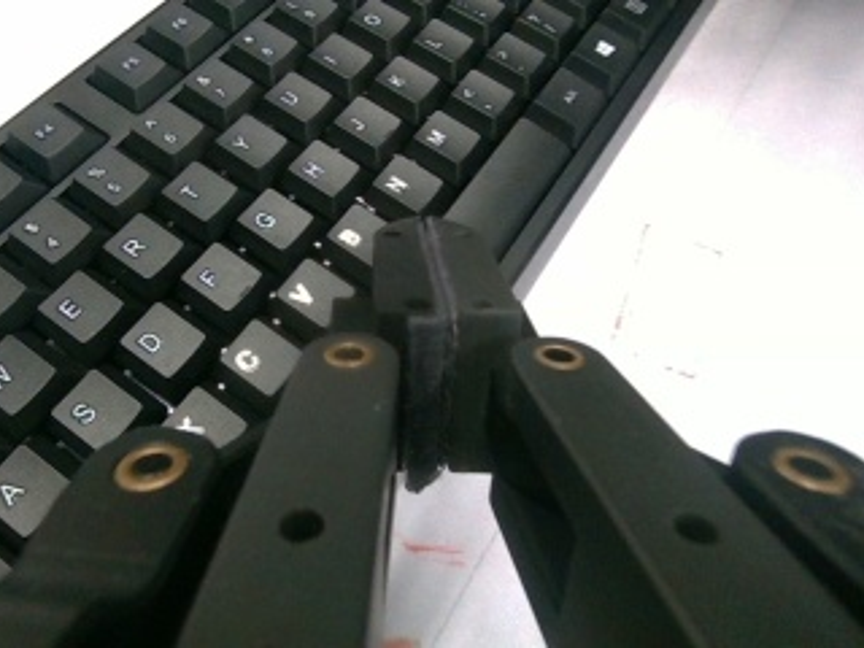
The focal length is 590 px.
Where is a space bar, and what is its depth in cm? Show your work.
Location: (506, 193)
Edge pixels: (483, 165), (535, 203)
Apparent size = sqrt((535 - 483)^2 + (203 - 165)^2) = 64 px
Actual size: about 1.7 cm
Depth = focal length * actual size / apparent size = 590 * 1.7 / 64 = 15.7 cm
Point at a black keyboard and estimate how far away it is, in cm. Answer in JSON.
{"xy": [87, 292], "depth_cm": 12.6}
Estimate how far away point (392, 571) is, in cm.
12.6
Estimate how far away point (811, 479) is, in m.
0.059
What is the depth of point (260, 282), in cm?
13.2
